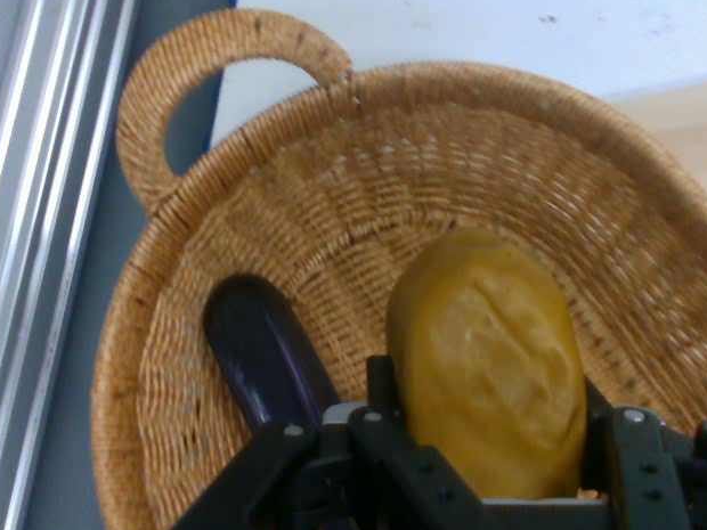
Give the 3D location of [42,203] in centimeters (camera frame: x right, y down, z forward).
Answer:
(-19.3, -3.8, 43.5)

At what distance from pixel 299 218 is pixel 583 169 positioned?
0.139 meters

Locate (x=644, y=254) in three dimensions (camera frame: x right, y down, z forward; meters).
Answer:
(0.128, -0.005, 0.305)

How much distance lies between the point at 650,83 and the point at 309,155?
170 millimetres

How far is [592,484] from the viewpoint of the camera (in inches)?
5.78

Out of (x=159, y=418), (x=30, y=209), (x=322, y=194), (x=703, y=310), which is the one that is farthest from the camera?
(x=30, y=209)

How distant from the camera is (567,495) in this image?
0.141 m

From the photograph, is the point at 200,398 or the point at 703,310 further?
the point at 200,398

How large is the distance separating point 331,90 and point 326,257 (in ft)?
0.282

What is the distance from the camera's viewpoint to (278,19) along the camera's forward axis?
0.971ft

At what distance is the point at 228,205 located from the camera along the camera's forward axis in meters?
0.338

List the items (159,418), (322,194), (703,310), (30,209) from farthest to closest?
(30,209)
(322,194)
(159,418)
(703,310)

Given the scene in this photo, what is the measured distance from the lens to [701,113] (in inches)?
12.95

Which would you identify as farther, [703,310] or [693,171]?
[693,171]

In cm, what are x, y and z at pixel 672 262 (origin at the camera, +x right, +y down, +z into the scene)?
(13.6, -0.1, 29.7)

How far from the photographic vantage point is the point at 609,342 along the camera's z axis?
0.315m

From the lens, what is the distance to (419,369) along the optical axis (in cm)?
14.6

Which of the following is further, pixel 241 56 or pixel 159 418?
pixel 159 418

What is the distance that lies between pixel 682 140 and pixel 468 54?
11.5 centimetres

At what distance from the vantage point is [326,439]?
0.138 m

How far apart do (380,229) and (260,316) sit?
0.256 feet

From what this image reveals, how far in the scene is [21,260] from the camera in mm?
424

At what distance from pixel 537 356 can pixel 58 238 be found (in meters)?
0.371
